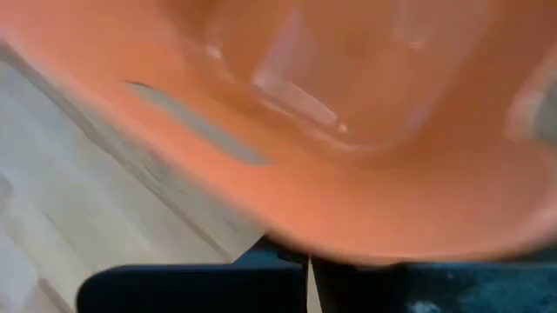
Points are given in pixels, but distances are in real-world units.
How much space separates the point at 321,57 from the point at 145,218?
0.568 feet

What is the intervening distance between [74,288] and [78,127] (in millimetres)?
131

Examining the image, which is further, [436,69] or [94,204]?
[94,204]

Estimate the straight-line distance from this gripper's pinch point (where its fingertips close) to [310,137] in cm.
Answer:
9.3

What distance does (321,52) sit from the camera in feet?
0.630

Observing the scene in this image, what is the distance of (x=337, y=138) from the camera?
19.3 centimetres

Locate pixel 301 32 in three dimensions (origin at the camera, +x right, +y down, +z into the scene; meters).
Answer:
(0.012, -0.086, 0.194)

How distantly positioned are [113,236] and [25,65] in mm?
168

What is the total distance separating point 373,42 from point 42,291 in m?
0.327

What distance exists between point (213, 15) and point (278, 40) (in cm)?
5.4

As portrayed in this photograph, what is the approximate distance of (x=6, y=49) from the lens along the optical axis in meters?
0.245

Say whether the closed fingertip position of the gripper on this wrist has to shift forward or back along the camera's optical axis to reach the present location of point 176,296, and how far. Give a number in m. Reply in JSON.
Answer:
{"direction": "back", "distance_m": 0.074}

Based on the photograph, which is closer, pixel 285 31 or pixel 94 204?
pixel 285 31

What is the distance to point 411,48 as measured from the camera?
18.0 cm

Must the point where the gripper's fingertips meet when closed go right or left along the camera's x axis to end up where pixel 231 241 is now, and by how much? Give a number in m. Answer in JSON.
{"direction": "left", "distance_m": 0.047}

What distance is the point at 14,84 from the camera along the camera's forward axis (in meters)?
0.243

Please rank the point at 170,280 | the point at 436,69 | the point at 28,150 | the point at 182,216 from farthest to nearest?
the point at 28,150 → the point at 182,216 → the point at 436,69 → the point at 170,280

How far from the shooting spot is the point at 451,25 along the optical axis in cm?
17.0

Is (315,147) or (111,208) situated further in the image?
(111,208)

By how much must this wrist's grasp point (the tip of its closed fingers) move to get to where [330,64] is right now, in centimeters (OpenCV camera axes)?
(2.1, -8.1, 8.3)

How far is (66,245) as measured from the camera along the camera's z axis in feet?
0.750

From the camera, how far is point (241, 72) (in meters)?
0.210

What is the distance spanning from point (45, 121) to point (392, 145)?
27.6 cm

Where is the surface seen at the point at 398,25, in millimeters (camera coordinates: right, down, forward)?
(73, -84, 179)

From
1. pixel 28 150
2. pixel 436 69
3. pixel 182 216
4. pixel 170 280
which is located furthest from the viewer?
pixel 28 150

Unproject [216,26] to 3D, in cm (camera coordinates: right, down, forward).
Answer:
(-5.1, -9.8, 21.1)

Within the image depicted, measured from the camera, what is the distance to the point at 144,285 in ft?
0.113
